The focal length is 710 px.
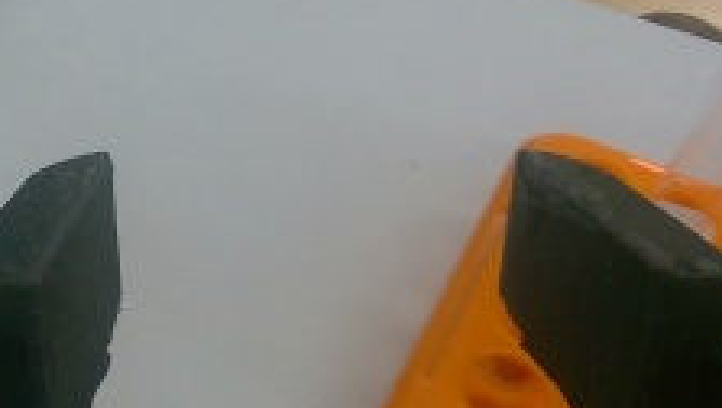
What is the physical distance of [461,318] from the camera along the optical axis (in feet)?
0.566

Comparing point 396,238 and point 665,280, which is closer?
point 665,280

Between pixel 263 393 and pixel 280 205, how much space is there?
6.9 centimetres

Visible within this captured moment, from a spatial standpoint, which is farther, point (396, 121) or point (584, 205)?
point (396, 121)

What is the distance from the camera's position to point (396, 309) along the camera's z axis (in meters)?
0.227

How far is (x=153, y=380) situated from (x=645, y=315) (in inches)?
6.41

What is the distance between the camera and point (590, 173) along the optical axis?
98mm

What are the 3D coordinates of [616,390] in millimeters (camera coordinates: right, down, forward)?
(28, 21, 84)

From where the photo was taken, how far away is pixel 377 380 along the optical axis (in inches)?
8.37

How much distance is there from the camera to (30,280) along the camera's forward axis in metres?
0.067

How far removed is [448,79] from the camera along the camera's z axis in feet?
0.953

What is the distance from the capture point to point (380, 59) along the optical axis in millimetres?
294

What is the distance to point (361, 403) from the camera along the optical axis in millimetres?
208

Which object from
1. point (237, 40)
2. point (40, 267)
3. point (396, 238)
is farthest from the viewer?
point (237, 40)

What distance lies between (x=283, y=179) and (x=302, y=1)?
10.1cm

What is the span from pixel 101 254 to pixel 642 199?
0.227 ft

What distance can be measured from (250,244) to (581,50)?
0.532ft

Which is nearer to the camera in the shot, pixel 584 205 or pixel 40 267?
pixel 40 267

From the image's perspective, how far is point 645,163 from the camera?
204mm

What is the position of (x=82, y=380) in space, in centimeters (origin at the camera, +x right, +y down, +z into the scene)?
(-3.4, 2.1, 8.1)

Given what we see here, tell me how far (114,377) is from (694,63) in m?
0.253

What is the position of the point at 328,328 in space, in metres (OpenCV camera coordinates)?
(-0.011, 0.039, 0.221)

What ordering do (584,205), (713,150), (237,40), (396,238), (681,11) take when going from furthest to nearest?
1. (681,11)
2. (237,40)
3. (396,238)
4. (713,150)
5. (584,205)
